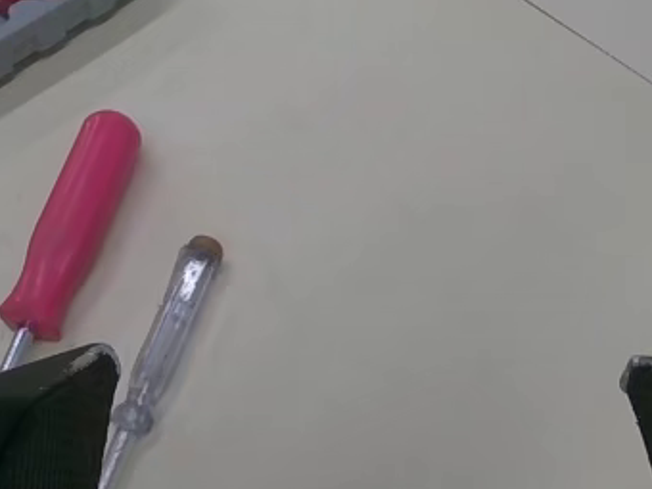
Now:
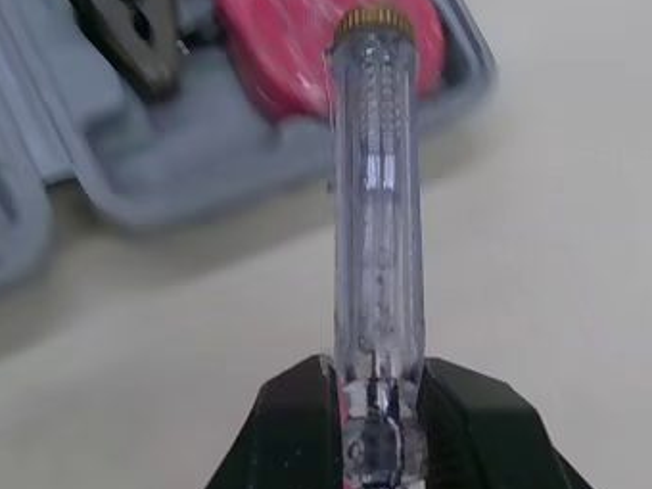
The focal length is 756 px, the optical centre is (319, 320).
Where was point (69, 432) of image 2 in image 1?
out of view
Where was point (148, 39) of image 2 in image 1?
out of view
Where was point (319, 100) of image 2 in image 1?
out of view
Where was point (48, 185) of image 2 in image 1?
out of view
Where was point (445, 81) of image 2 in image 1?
out of view
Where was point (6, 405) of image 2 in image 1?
out of view
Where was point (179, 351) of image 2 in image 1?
out of view
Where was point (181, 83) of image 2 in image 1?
out of view
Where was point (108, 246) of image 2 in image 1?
out of view
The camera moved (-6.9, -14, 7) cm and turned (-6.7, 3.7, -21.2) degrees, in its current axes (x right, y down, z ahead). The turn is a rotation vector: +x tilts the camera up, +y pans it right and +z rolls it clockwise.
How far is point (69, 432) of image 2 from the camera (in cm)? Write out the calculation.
Same point in image 1: out of view, so can't triangulate
Estimated depth ≈ 17.4 cm
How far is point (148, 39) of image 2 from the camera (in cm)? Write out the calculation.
Same point in image 1: out of view, so can't triangulate
Estimated depth ≈ 19.0 cm
